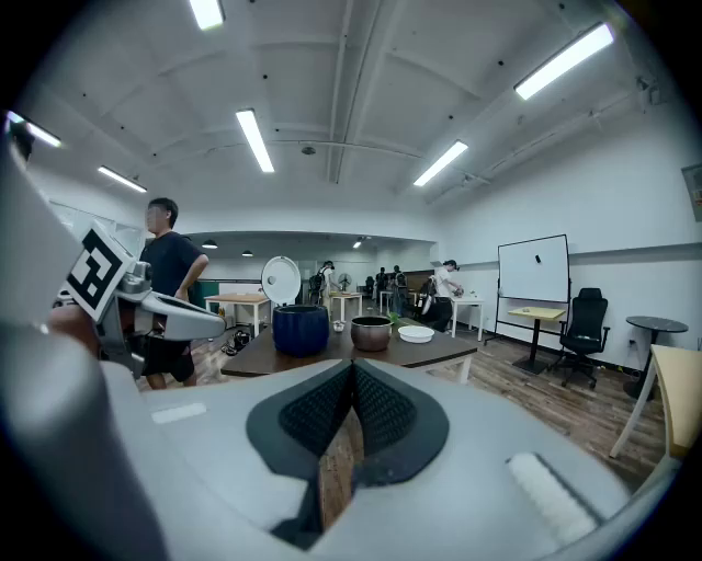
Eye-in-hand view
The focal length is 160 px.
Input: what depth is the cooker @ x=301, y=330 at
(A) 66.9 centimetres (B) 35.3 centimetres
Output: A
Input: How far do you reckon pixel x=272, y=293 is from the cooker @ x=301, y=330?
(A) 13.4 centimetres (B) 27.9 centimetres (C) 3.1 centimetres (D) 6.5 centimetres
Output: B
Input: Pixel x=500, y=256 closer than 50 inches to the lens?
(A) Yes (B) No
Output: B
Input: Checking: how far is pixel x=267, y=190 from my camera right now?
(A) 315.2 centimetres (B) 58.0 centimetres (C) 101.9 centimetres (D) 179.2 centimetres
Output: A
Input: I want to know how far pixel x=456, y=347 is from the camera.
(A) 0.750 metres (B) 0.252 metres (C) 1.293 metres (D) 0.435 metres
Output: A
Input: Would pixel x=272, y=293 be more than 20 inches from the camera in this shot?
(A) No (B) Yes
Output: B
